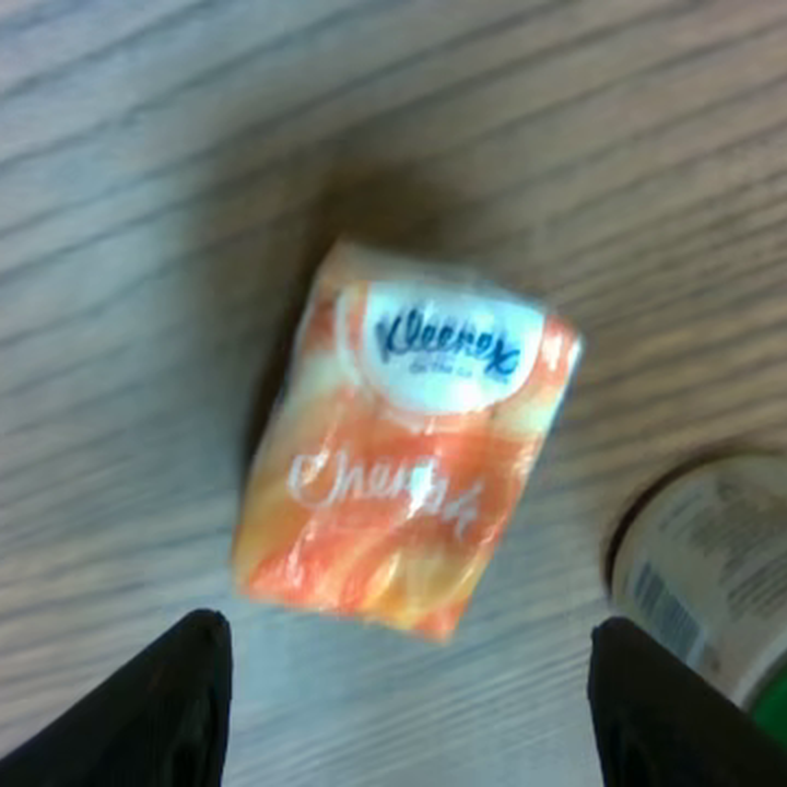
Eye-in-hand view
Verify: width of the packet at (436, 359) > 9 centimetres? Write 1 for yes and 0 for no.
0
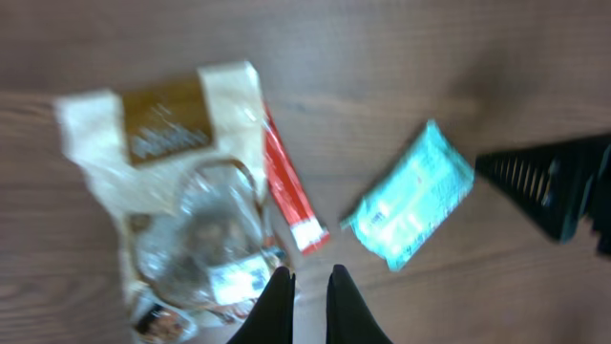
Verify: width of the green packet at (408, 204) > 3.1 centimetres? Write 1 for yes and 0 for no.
1
